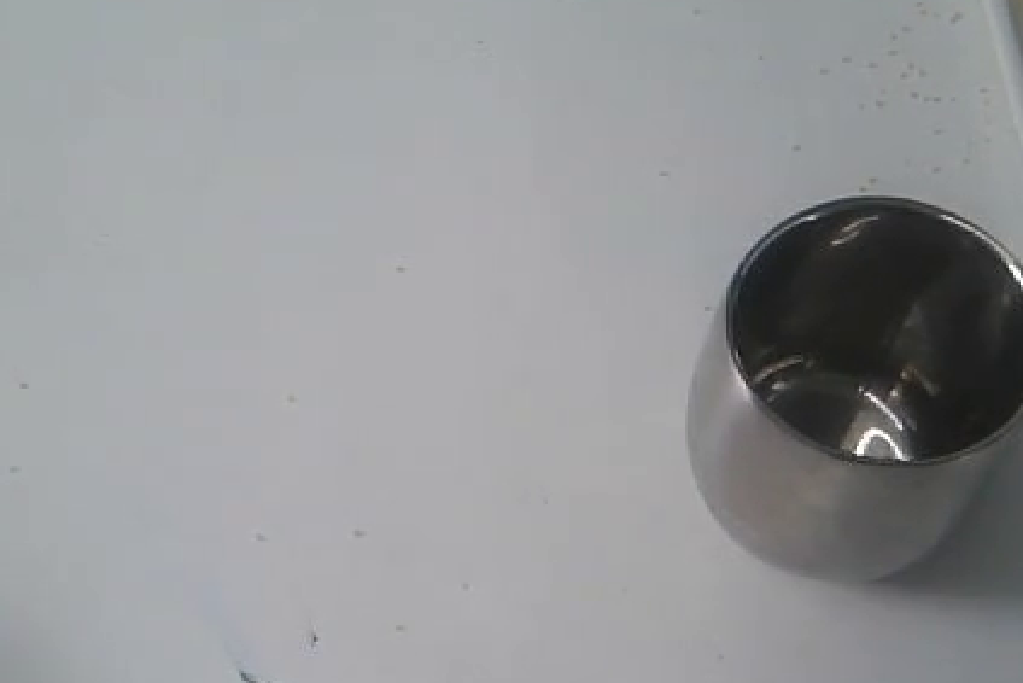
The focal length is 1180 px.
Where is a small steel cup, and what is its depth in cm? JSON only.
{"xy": [877, 355], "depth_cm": 30.3}
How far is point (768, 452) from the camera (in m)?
0.253
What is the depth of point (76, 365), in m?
0.341
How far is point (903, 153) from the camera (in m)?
0.367
